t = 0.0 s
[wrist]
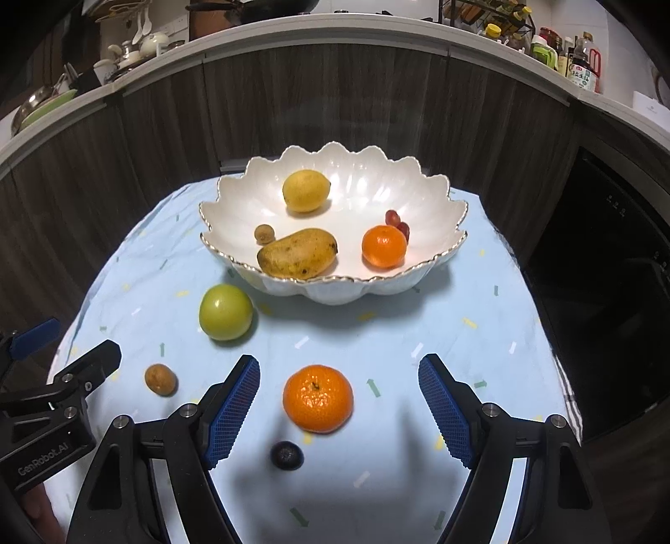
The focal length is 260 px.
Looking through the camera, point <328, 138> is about 56.0 centimeters away.
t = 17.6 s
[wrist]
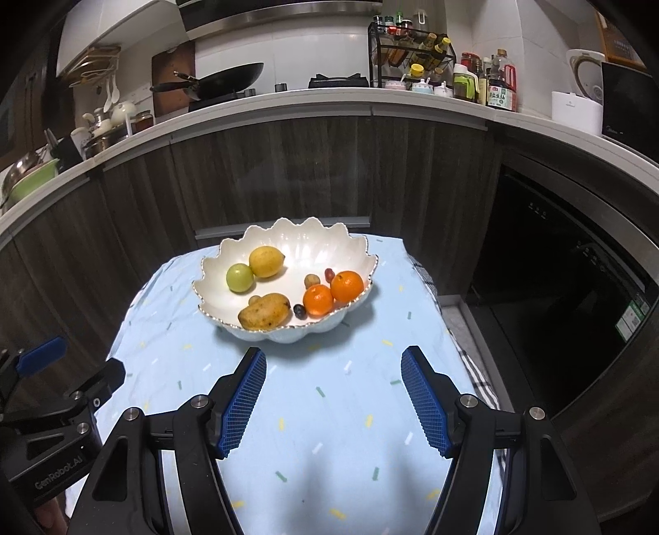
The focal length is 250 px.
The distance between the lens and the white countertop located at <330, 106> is 53.9 centimeters.
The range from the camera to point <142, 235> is 74.0 centimeters.
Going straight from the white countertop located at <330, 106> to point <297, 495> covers 75.2 centimeters.
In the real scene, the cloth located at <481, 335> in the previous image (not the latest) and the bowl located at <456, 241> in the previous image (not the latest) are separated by 8.9 centimeters, point to point.
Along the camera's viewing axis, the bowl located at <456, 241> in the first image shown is 20.2 centimeters out.
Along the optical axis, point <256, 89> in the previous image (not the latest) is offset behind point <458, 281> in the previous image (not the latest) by 21.0 centimeters.
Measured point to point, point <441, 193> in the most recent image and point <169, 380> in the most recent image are 80.7 centimeters apart.
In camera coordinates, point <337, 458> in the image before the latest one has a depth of 14.9 centimeters.
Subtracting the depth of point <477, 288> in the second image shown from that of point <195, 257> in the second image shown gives -29.6 centimeters.
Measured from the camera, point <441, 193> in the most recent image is 69.4 centimeters away.
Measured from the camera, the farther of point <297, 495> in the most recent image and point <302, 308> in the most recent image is point <302, 308> in the most recent image.
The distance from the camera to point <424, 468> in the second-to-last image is 14.1 centimeters.
